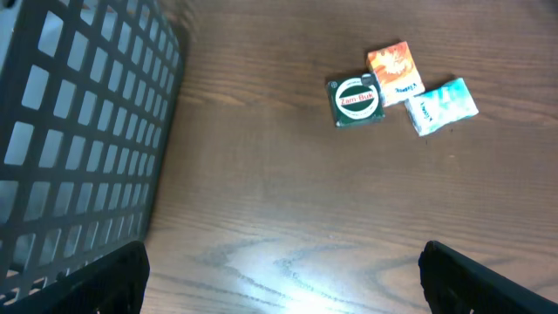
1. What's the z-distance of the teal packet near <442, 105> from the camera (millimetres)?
Roughly 354 millimetres from the viewpoint.
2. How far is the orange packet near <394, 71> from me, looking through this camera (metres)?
Roughly 0.37 metres from the viewpoint.
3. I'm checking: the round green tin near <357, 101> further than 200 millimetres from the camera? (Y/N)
Y
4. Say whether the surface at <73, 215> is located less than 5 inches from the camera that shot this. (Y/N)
N
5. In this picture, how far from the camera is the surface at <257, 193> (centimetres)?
Approximately 39 centimetres.
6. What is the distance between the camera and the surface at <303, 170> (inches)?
15 inches, roughly.
